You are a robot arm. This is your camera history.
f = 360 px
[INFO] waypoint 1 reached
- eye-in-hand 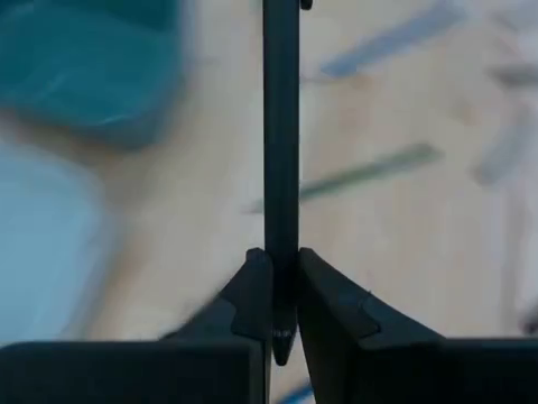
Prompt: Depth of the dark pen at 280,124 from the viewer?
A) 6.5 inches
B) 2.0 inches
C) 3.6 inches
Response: C

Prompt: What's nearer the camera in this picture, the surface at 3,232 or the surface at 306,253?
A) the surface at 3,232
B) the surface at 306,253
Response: B

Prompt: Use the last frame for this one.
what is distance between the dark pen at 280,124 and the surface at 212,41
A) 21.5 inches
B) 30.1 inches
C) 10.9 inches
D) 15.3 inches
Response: C

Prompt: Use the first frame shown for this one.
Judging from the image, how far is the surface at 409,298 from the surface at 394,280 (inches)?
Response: 0.7 inches

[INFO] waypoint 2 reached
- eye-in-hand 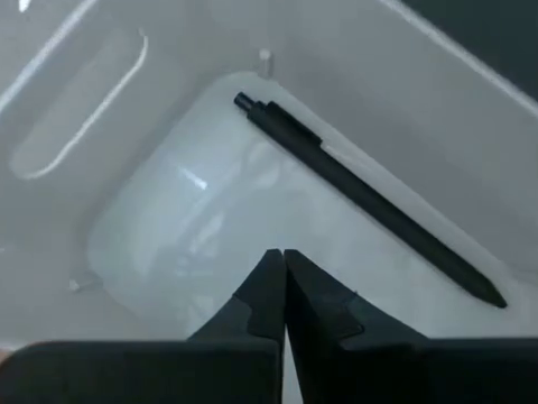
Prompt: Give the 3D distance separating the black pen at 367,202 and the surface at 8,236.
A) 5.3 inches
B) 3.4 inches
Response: A

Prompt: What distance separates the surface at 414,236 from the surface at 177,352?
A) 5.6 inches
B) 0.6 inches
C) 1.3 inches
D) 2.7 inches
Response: A

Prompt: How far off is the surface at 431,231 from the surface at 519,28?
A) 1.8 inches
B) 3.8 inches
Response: B

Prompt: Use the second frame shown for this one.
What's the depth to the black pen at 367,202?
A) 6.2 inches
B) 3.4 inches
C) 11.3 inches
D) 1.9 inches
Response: A

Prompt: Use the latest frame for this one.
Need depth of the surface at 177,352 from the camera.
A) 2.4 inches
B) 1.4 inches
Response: B

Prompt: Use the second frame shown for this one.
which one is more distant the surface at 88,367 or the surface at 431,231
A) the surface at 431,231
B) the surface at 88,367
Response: A

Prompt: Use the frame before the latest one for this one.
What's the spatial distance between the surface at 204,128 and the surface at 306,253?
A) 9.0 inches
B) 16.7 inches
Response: A

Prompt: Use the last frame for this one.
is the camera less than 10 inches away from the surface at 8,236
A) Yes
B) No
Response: A

